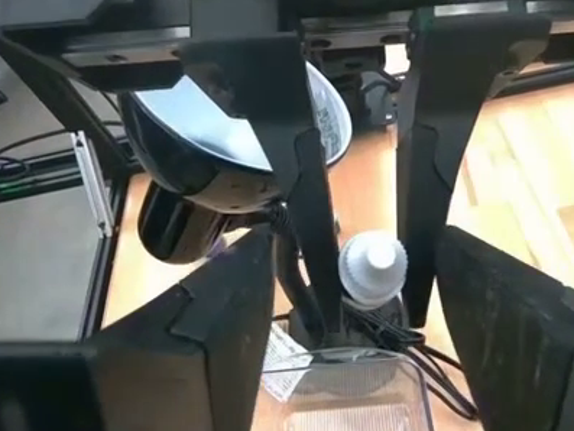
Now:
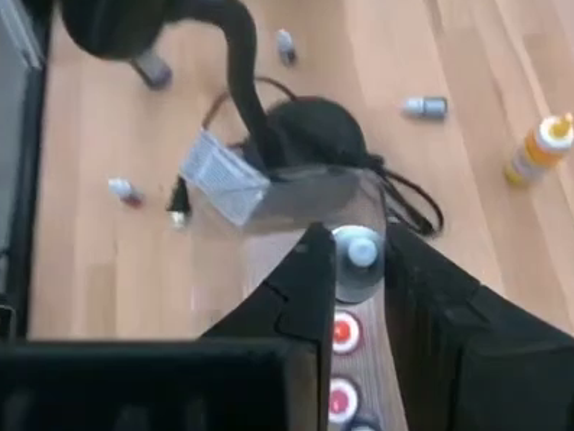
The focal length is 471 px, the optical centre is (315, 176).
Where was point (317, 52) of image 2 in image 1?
[359, 222]
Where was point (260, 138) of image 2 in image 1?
[304, 312]
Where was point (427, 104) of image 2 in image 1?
hidden
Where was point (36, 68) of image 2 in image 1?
[109, 236]
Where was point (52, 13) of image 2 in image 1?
[128, 187]
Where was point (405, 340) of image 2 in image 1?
on the gripper
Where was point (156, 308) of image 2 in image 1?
out of view
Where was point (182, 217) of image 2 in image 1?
hidden
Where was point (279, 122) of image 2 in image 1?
[323, 296]
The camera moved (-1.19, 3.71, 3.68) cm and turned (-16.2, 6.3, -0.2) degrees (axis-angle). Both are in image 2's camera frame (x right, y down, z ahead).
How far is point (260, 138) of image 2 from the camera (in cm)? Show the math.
Same point in image 1: (304, 312)
Lens distortion: small
With the camera's turn undone = (304, 312) rotated by (16.2, -6.3, 0.2) degrees = (253, 176)
Shift in y = 176 - 138 = 38 px
Pixels from centre = 176 - 176 = 0 px
Depth = (focal length * move down - pixels from centre * move ahead) / shift = (471 * 3.71 - 0 * 3.68) / 38 = (1747.41 - 0) / 38 = 1747.41 / 38 = 46.0 cm
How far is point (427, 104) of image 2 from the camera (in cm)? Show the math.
Same point in image 1: hidden, so can't triangulate
Depth by eye ≈ 48.7 cm
